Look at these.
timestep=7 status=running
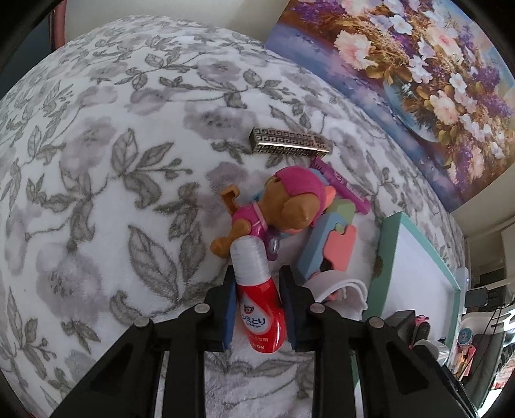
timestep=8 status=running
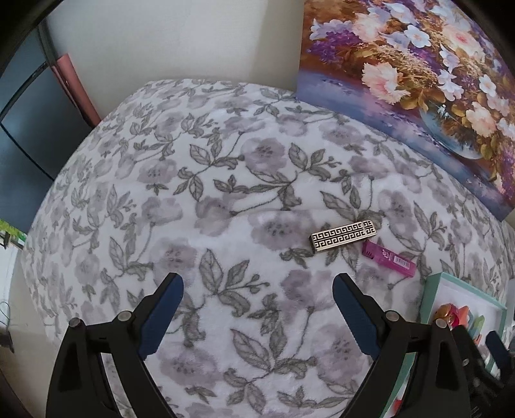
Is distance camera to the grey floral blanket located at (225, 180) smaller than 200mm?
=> No.
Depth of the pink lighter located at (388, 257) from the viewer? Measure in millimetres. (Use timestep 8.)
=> 192
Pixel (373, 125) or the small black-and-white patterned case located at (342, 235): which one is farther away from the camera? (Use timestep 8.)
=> pixel (373, 125)
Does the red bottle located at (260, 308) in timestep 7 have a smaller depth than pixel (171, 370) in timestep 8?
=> Yes.
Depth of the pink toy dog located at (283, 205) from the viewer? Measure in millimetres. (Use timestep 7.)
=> 105
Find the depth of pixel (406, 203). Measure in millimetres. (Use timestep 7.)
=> 246
